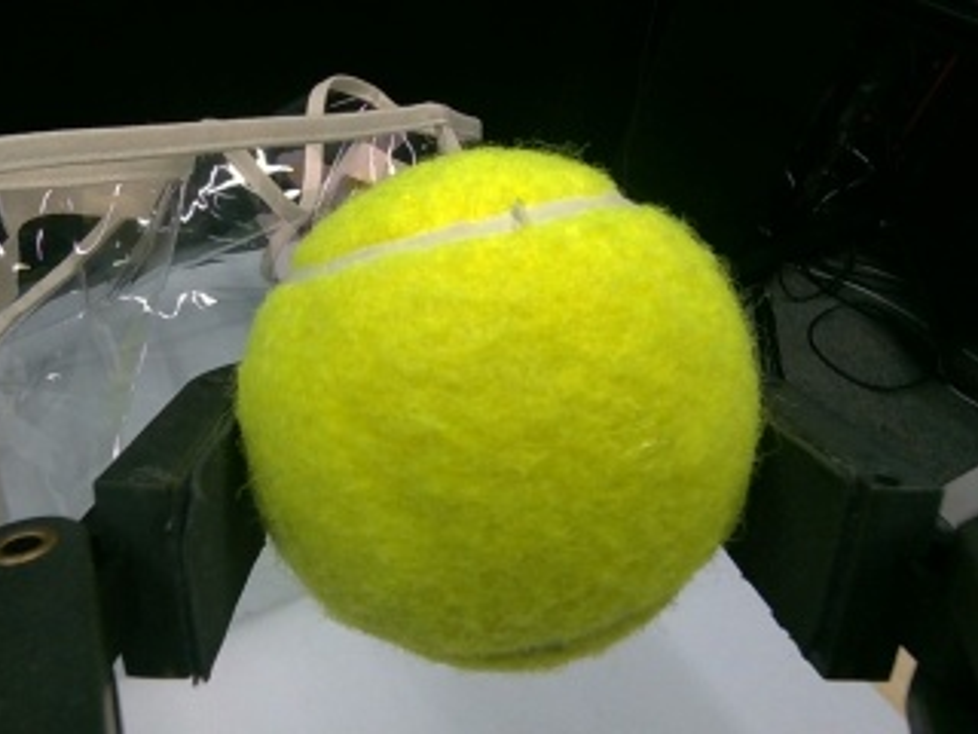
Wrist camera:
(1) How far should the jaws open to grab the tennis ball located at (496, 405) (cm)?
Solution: 5.6 cm
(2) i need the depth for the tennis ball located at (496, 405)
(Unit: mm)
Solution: 63 mm
